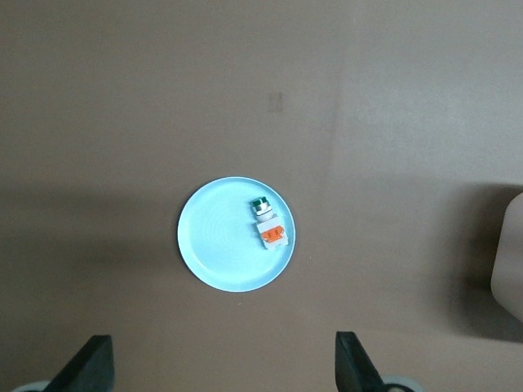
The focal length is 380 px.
> Does the hand's line of travel pass the blue plate at (x=218, y=244) at a distance of 0.042 m or less?
nope
> How far away along the pointing direction is the blue plate at (x=218, y=244) from the gripper fingertips?
About 0.437 m.
